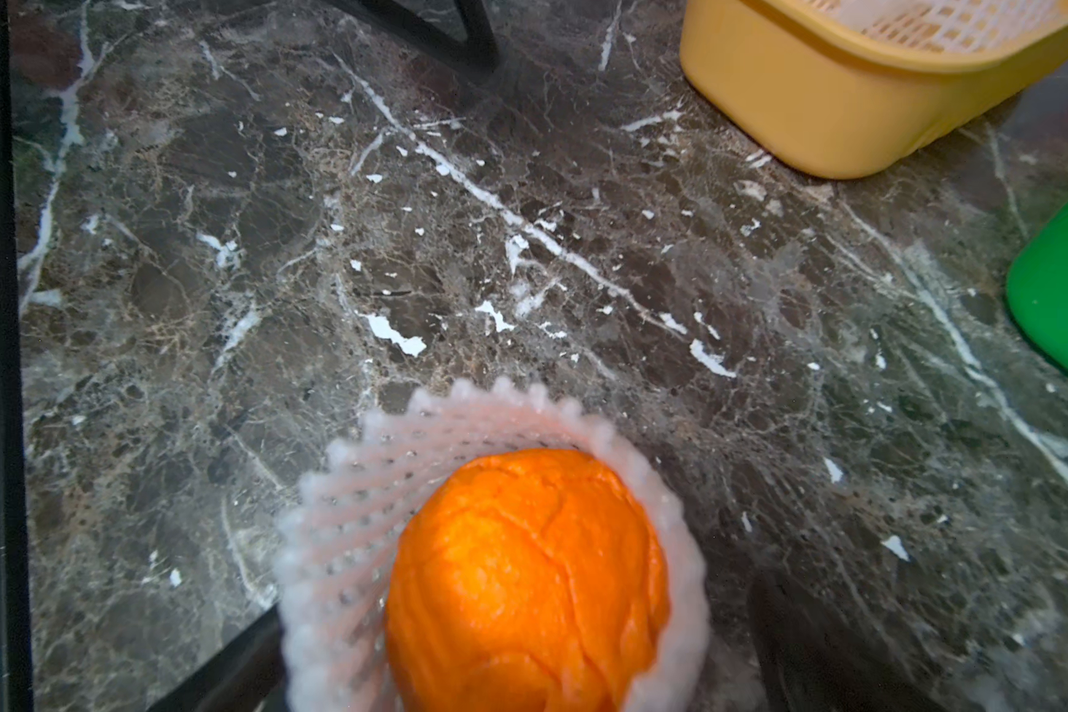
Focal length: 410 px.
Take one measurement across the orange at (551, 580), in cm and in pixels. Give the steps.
Actual size: about 5.9 cm
Edges: (391, 580), (667, 580)
Apparent size = 667 - 391 = 276 px
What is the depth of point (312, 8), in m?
0.30
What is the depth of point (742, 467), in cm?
15.5
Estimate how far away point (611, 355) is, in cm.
17.6
